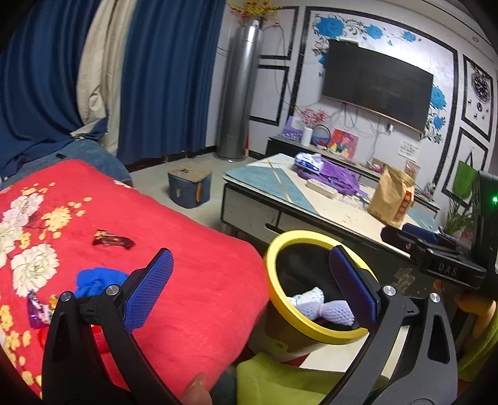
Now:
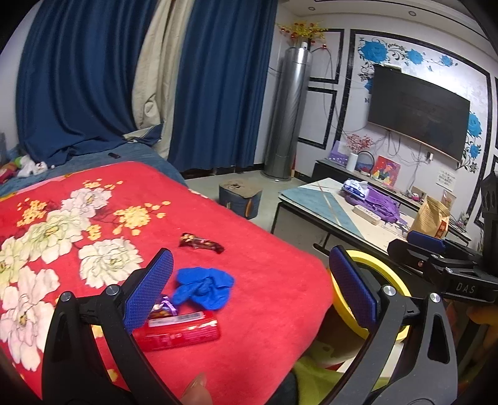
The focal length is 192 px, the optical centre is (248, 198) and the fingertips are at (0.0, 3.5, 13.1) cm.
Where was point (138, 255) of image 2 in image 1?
[56, 259]
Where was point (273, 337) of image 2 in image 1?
[178, 349]
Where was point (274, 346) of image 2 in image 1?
[180, 359]
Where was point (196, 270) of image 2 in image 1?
[90, 271]
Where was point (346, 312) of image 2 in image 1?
[286, 309]
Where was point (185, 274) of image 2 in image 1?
[81, 276]
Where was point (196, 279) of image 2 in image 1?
[87, 282]
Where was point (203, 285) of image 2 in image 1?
[91, 288]
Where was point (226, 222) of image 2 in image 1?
[142, 212]
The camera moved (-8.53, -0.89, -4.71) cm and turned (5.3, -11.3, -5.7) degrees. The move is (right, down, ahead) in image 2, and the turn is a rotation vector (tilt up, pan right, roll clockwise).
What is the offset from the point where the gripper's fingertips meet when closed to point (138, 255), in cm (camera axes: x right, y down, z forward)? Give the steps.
Match in image 1: (56, 259)
Lens distortion: too large to triangulate
Estimated depth ≈ 25.3 cm
Right of the camera ≈ -17.1 cm
Down from the camera ≈ 8.8 cm
Offset = (right, down, depth) - fingertips = (-17.1, 8.8, 25.3) - (0.0, 3.5, 13.1) = (-17.1, 5.3, 12.2) cm
Between the fingers? no
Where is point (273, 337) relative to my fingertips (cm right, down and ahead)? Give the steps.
Match in image 1: (178, 349)
Lens distortion: too large to triangulate
Estimated depth ≈ 17.6 cm
Right of the camera ≈ 2.8 cm
Down from the camera ≈ 16.0 cm
Offset = (right, down, depth) - fingertips = (2.8, 16.0, 17.6) - (0.0, 3.5, 13.1) = (2.8, 12.5, 4.5) cm
Between the fingers? no
